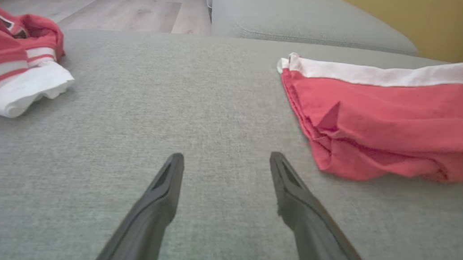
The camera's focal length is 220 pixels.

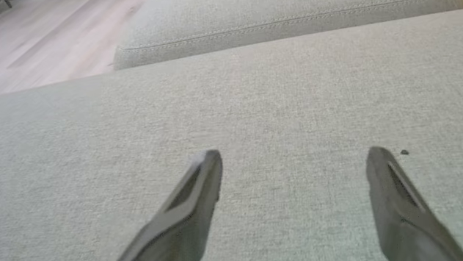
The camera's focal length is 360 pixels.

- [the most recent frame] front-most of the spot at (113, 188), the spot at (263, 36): the spot at (113, 188)
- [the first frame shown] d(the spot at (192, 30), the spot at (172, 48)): 1.371m
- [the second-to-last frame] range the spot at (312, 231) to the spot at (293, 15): 0.635m
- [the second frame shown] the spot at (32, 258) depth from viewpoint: 0.200m
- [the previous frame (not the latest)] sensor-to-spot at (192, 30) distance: 1.509m
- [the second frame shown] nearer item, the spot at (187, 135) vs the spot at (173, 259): the spot at (173, 259)
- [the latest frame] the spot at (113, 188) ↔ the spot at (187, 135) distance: 0.055m
